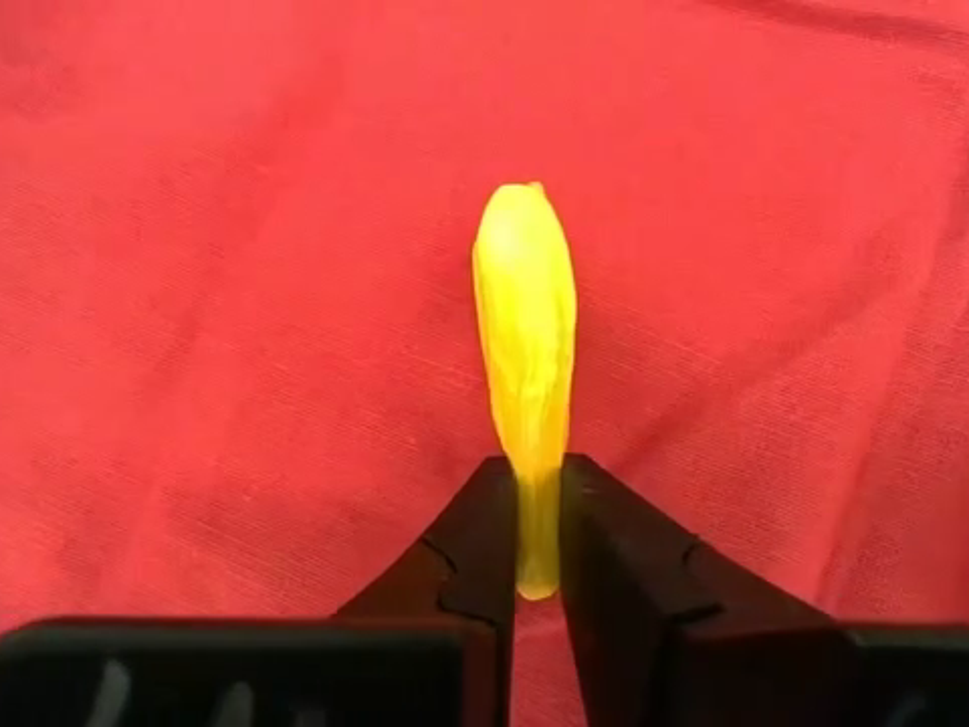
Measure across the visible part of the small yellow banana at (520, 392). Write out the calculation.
True span ~ 1.3 cm
Edge pixels: (489, 396), (571, 386)
Span in pixels = sqrt((571 - 489)**2 + (396 - 386)**2) = 83 px
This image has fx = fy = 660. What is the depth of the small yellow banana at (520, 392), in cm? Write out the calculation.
Depth = focal length * true span / span in pixels = 660 * 1.3 / 83 = 10.3 cm
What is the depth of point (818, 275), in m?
0.110
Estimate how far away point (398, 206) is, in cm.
11.7
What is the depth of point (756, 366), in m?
0.109
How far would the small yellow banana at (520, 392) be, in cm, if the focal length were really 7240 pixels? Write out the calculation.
Depth = focal length * true span / span in pixels = 7240 * 1.3 / 83 = 113.4 cm
